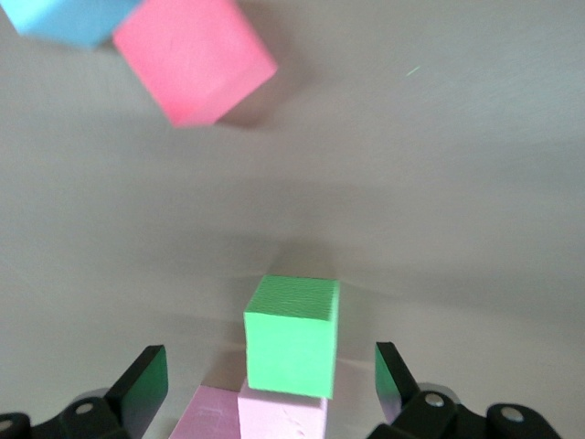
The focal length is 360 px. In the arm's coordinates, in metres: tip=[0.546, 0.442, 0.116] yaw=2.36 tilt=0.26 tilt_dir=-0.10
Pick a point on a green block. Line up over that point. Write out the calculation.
Green block: at (291, 313)
Where the gripper would land: (310, 255)
Error right in the image ≈ -0.005 m
Error up in the image ≈ -0.022 m
Image right, in the arm's axes = (cos(yaw), sin(yaw)) = (cos(2.36), sin(2.36)) = (-0.710, 0.704)
Image up, in the arm's axes = (-sin(yaw), cos(yaw)) = (-0.704, -0.710)
Move = error right × image right + error up × image up = -0.005 × (-0.710, 0.704) + (-0.022) × (-0.704, -0.710) = (0.019, 0.012) m
Target = tip + move = (0.546, 0.442) + (0.019, 0.012) = (0.565, 0.454) m
Length of the move = √(0.019² + 0.012²) = 0.022 m
Lined up already (within 0.02 m)? 0.022 ≥ 0.02, so no
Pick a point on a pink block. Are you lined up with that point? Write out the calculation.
Pink block: at (196, 52)
Where the gripper would land: (310, 255)
Error right in the image ≈ -0.054 m
Error up in the image ≈ 0.138 m
Image right, in the arm's axes = (cos(yaw), sin(yaw)) = (cos(2.36), sin(2.36)) = (-0.710, 0.704)
Image up, in the arm's axes = (-sin(yaw), cos(yaw)) = (-0.704, -0.710)
Move = error right × image right + error up × image up = -0.054 × (-0.710, 0.704) + 0.138 × (-0.704, -0.710) = (-0.059, -0.136) m
Target = tip + move = (0.546, 0.442) + (-0.059, -0.136) = (0.487, 0.306) m
Length of the move = √((-0.059)² + (-0.136)²) = 0.148 m
Lined up (within 0.02 m)? 0.148 ≥ 0.02, so no
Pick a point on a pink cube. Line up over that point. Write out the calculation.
Pink cube: at (210, 416)
Where the gripper would land: (310, 255)
Error right in the image ≈ -0.081 m
Error up in the image ≈ -0.143 m
Image right, in the arm's axes = (cos(yaw), sin(yaw)) = (cos(2.36), sin(2.36)) = (-0.710, 0.704)
Image up, in the arm's axes = (-sin(yaw), cos(yaw)) = (-0.704, -0.710)
Move = error right × image right + error up × image up = -0.081 × (-0.710, 0.704) + (-0.143) × (-0.704, -0.710) = (0.158, 0.045) m
Target = tip + move = (0.546, 0.442) + (0.158, 0.045) = (0.704, 0.487) m
Length of the move = √(0.158² + 0.045²) = 0.164 m
Lined up already (within 0.02 m)? 0.164 ≥ 0.02, so no
